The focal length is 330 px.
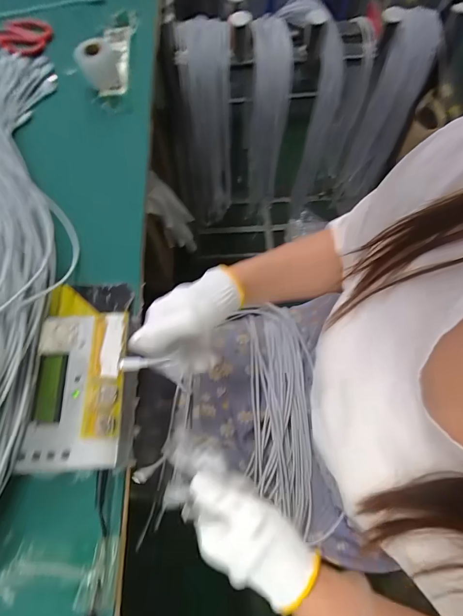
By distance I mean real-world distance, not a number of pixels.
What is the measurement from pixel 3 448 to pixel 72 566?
4.53 inches

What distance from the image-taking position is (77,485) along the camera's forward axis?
11.66 inches

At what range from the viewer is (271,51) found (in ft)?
2.256

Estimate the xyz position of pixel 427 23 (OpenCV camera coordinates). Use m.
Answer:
(0.365, -0.531, 0.614)

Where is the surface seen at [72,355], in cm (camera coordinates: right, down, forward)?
(-15.5, 4.6, 32.1)

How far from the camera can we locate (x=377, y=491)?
0.818 feet

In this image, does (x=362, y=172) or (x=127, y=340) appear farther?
(x=362, y=172)

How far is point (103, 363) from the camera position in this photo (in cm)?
31.2

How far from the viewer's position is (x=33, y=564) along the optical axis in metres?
0.278

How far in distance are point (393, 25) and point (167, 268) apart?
76.9 centimetres

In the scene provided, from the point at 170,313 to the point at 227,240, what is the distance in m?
0.926

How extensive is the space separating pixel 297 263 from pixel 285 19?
1.665 ft

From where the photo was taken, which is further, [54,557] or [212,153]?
[212,153]

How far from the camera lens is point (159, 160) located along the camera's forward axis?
0.908m

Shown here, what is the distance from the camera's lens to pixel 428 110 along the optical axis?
69.3 cm

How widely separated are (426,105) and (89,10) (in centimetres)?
65.5

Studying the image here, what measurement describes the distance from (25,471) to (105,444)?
0.070 meters

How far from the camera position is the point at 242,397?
1.586 feet

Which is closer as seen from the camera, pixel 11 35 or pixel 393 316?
pixel 393 316

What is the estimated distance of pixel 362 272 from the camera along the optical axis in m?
0.294

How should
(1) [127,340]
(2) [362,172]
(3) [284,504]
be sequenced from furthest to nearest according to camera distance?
(2) [362,172], (3) [284,504], (1) [127,340]

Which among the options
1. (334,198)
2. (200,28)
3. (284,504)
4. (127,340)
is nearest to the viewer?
(127,340)

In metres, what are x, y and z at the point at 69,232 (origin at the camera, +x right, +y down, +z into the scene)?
(-0.202, -0.095, 0.411)
